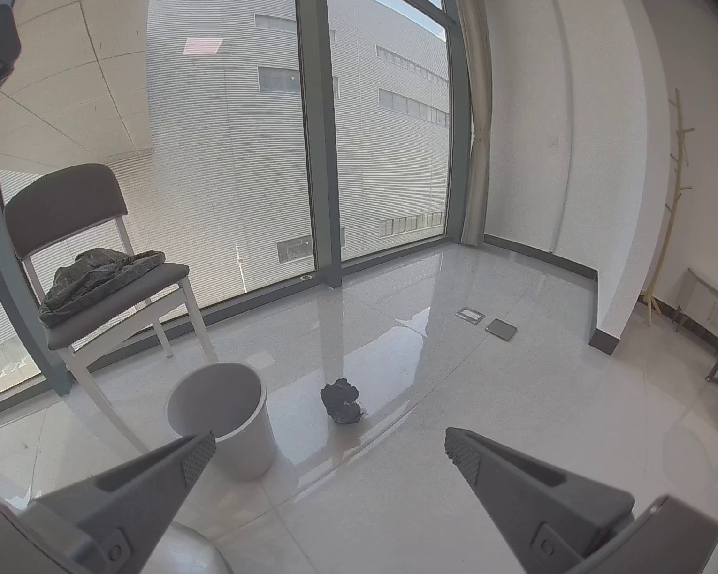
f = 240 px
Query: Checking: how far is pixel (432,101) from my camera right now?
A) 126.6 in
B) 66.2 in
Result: B)
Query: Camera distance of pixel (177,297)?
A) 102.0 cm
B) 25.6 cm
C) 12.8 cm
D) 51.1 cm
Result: D)
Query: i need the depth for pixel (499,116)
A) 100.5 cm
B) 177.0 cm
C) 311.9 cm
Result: B)
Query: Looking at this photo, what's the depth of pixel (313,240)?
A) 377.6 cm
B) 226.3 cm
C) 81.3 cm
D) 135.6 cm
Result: D)
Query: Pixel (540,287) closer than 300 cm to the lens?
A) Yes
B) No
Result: A)
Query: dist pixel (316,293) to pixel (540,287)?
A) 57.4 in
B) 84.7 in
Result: A)
